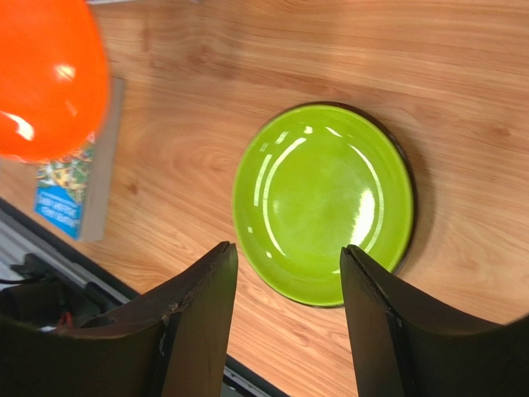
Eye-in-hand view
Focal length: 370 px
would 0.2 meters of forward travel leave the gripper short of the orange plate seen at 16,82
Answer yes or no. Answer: No
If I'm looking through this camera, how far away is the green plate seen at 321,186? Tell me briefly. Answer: That's 0.292 meters.
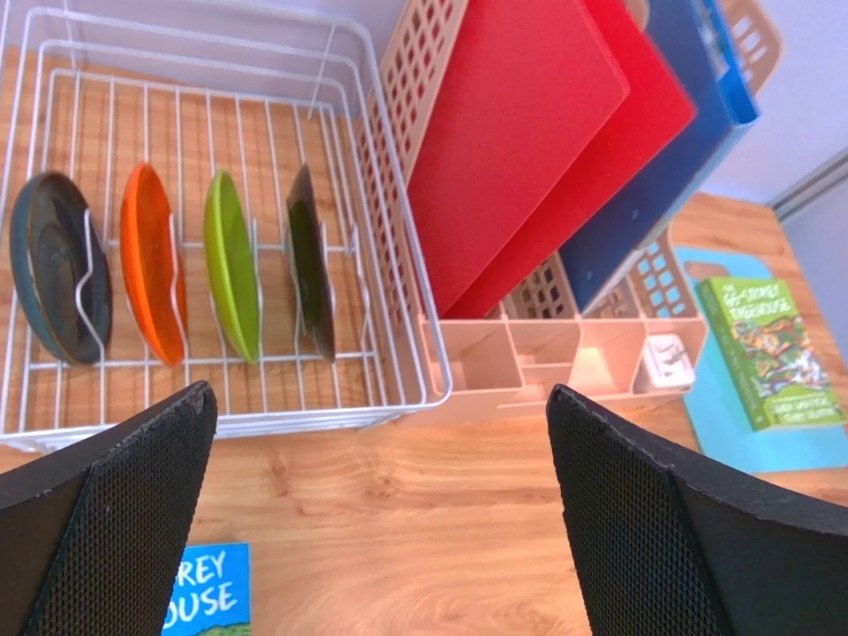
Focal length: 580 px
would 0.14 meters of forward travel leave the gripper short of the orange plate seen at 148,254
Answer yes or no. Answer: Yes
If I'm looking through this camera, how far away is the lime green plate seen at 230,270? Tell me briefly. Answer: That's 0.382 meters.
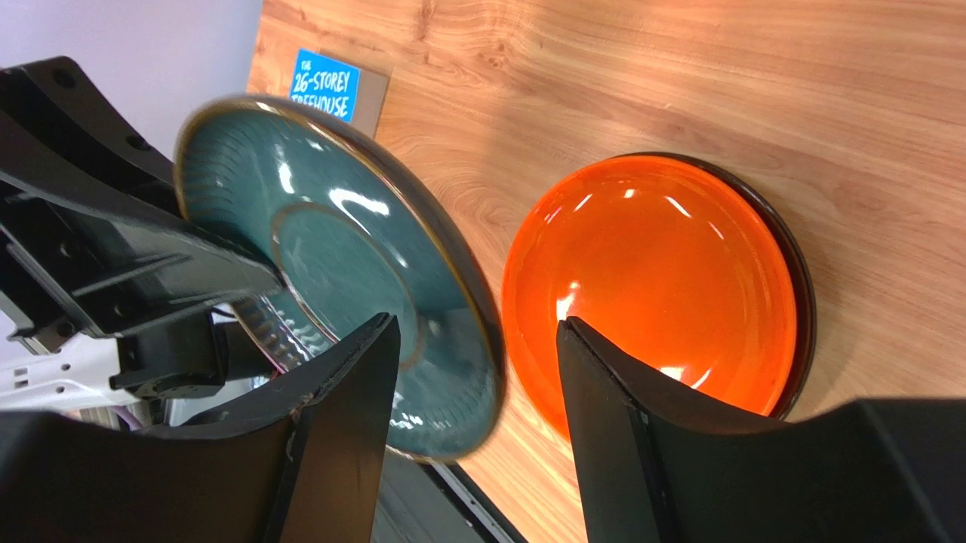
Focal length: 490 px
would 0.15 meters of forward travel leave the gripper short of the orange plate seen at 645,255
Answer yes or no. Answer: No
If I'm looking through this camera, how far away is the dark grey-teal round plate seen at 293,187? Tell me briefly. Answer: That's 0.155 meters.
